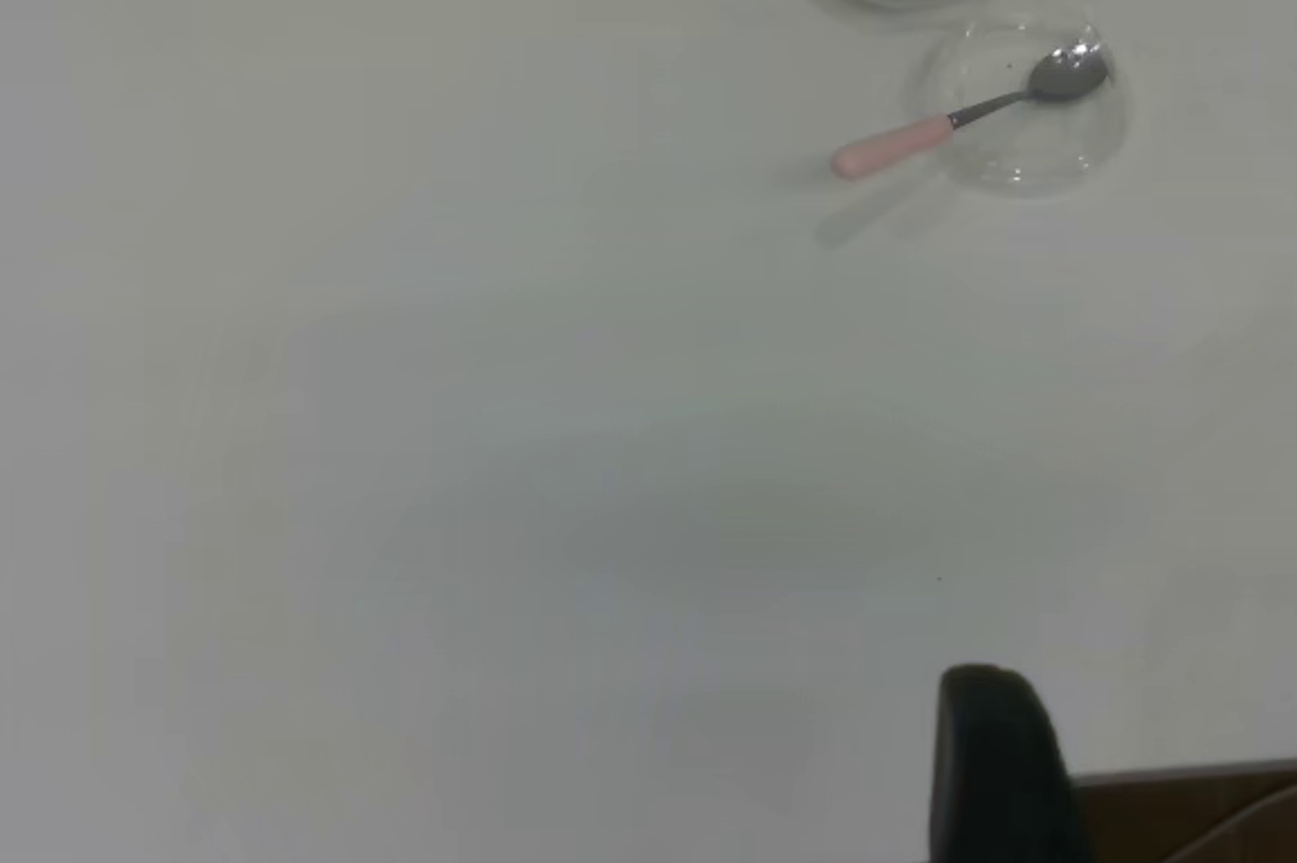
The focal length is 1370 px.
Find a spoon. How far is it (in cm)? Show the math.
Location: (1071, 73)
Endpoints: (843, 176), (1103, 57)
Span in pixels = sqrt((1103 - 843)**2 + (176 - 57)**2) = 286 px
Actual span ~ 12.5 cm
Depth = focal length * actual span / span in pixels = 1370 * 12.5 / 286 = 59.9 cm
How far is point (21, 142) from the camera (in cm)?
58.6
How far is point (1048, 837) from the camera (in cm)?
9.5
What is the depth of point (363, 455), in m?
0.52
